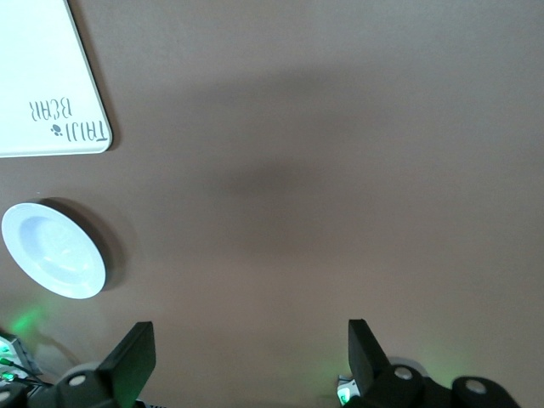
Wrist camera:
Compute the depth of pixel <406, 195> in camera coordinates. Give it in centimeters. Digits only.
43.6
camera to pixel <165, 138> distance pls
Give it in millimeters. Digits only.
484
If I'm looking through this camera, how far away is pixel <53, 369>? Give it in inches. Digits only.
36.1
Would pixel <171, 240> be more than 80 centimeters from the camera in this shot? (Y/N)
N
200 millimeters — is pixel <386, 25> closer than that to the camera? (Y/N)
N
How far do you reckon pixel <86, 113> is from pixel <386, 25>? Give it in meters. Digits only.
0.433
